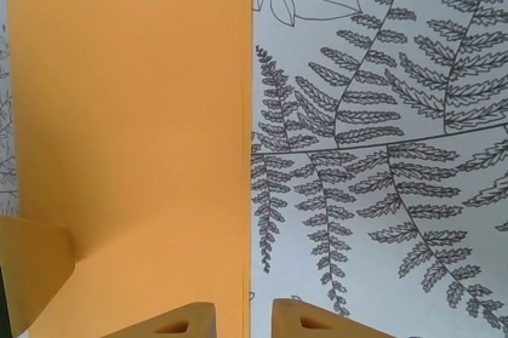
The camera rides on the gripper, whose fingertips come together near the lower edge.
Per the wrist feed, pointing the jaws at the orange sheet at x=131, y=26 needs a move up.
The TCP, moving up or down in the tool frame to center on the grey fern-print table cover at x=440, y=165, needs to go 23 millimeters up.
Taken left-right from the claw, the grey fern-print table cover is located 43 millimeters to the right.
